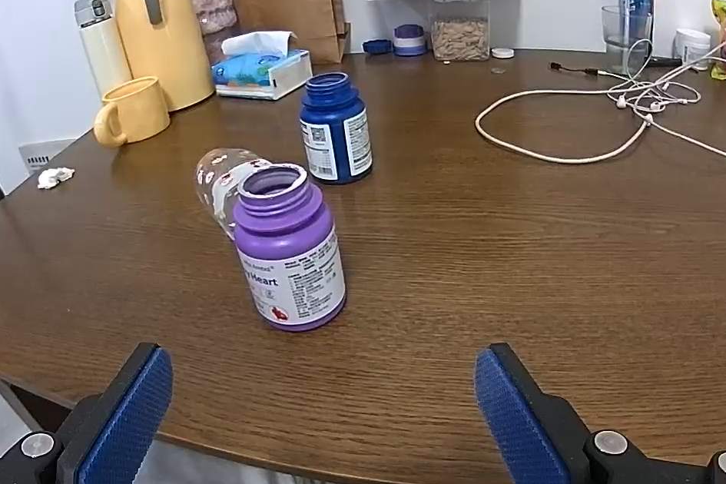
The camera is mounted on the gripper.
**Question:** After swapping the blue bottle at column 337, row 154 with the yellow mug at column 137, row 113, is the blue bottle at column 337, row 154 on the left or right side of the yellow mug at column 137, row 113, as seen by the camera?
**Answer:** left

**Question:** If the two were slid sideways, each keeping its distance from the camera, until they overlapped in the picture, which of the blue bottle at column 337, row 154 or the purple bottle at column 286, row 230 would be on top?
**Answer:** the purple bottle

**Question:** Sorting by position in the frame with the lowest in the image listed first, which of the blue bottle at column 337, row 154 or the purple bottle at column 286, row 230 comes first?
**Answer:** the purple bottle

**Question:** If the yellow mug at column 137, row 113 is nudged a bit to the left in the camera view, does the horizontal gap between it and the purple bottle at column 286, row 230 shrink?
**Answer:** no

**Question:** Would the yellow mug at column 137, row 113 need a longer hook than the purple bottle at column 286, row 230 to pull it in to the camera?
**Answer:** yes

